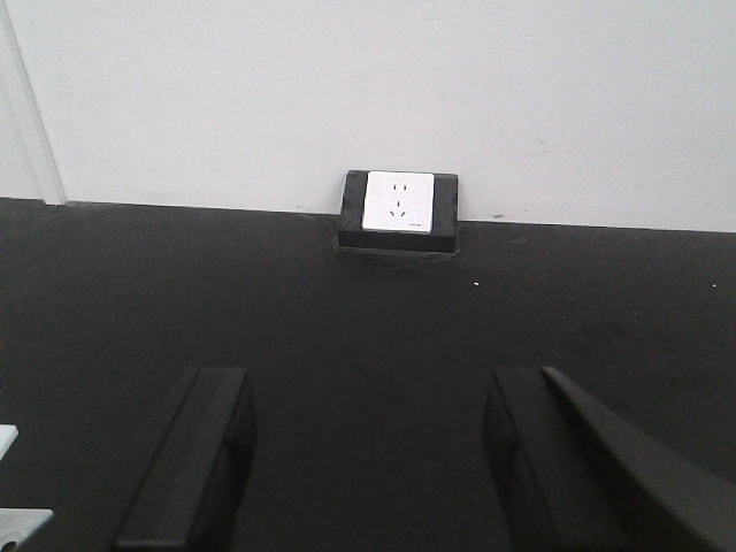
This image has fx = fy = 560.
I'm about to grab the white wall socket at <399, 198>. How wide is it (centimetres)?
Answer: About 8.5 centimetres
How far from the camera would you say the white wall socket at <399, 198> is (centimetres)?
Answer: About 71.0 centimetres
